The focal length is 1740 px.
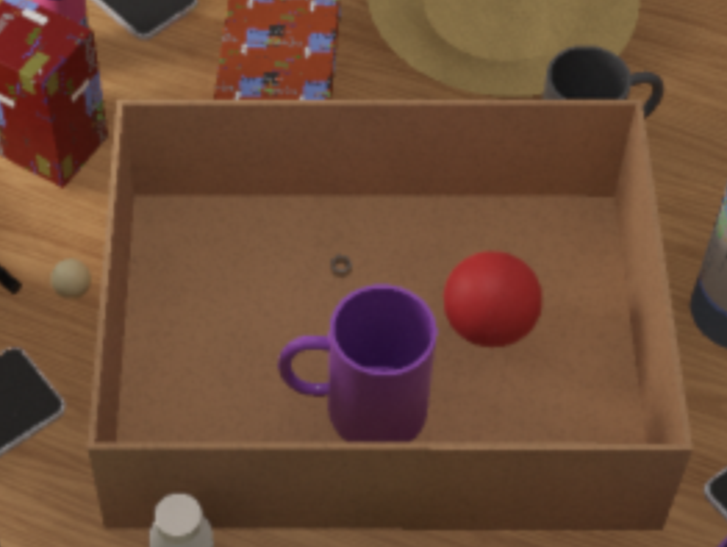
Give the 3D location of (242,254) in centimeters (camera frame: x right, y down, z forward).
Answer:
(-9.6, -1.5, 138.5)

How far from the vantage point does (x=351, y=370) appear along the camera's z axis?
1208 mm

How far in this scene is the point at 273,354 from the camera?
133.4cm

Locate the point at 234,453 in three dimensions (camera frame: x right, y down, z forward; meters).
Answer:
(-0.086, 0.120, 1.161)

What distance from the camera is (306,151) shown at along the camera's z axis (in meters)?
1.371

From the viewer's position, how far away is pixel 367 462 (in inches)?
46.20

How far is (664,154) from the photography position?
1458mm

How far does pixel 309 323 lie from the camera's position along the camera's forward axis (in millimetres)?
1350

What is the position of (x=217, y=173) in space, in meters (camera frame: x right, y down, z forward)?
(-0.117, -0.080, 1.392)

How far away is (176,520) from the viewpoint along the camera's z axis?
113.6 cm

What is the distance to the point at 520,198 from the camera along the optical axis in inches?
56.06

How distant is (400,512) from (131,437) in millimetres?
210

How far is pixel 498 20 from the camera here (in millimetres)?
1532
